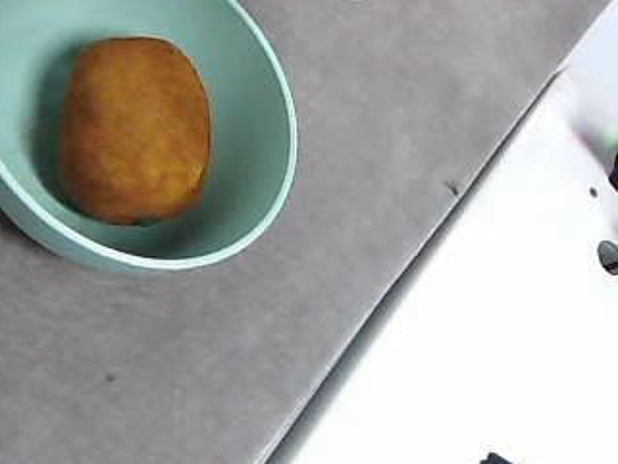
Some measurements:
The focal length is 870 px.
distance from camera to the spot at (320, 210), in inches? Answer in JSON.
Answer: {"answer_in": 15.3}
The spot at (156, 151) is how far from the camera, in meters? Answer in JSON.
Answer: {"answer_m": 0.303}
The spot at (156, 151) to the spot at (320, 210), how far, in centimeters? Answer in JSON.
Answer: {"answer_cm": 10.5}
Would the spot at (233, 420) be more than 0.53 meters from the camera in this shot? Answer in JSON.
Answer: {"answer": false}
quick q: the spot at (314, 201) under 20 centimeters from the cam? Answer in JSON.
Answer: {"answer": false}
